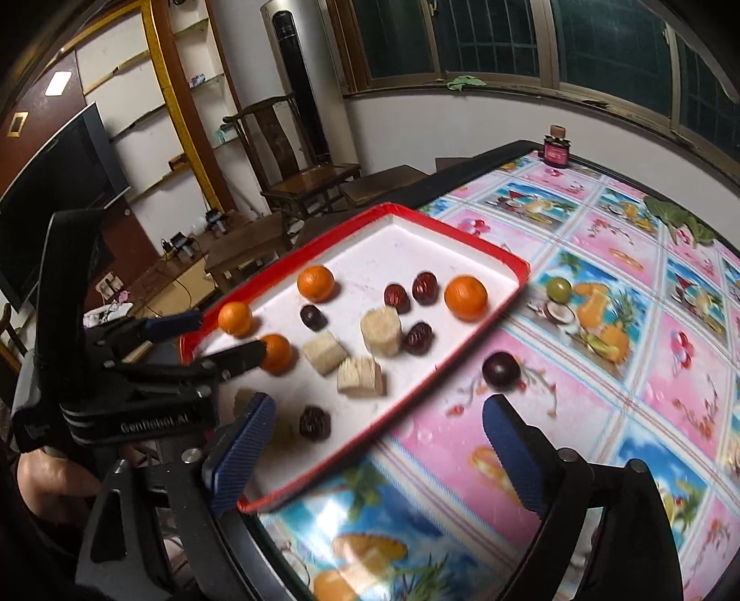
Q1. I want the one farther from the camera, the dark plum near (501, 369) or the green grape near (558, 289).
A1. The green grape

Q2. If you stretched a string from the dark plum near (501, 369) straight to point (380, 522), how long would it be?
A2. About 13.0 centimetres

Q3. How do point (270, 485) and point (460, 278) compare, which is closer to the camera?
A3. Point (270, 485)

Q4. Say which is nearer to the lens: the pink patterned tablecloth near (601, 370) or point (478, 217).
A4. The pink patterned tablecloth near (601, 370)

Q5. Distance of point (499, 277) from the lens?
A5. About 26.0 centimetres

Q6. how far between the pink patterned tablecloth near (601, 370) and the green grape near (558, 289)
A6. About 8.5 centimetres

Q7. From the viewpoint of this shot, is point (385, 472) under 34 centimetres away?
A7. Yep

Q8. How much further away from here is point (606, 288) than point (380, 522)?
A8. About 8.4 centimetres

